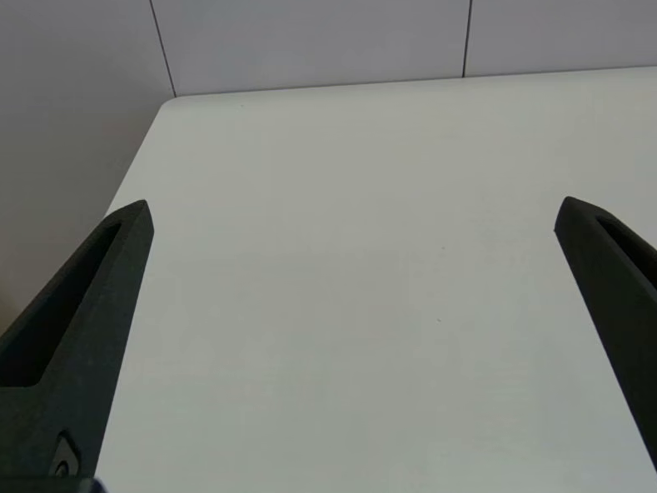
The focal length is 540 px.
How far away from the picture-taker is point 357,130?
24.86 inches

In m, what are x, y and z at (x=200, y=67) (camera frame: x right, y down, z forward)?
(-0.172, -0.241, 0.714)

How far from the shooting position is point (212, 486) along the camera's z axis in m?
0.325

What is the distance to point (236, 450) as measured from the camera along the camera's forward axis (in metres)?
0.342

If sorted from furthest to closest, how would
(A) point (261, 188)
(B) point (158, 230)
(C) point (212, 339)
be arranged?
(A) point (261, 188)
(B) point (158, 230)
(C) point (212, 339)

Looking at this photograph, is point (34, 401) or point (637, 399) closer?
point (34, 401)

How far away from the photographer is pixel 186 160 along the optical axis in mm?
604

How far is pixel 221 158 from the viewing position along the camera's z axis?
60.3 centimetres

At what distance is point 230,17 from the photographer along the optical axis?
670 mm

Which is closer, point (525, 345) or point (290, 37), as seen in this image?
point (525, 345)

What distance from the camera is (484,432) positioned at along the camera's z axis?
34.2 cm

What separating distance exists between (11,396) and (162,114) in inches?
26.51

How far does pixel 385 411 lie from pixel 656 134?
46.4cm

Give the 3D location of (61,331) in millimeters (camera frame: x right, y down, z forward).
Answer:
(-44, 14, 88)

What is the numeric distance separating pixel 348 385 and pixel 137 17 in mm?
549

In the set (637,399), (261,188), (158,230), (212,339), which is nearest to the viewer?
(637,399)

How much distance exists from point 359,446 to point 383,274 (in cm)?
15.5

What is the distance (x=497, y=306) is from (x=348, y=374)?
0.431 feet

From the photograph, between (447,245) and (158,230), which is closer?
(447,245)

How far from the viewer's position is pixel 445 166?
0.567 metres

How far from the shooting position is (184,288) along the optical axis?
45.2cm

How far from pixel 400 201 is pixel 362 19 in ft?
0.934

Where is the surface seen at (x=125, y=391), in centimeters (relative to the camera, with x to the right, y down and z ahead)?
(-14.4, 10.3, 37.9)
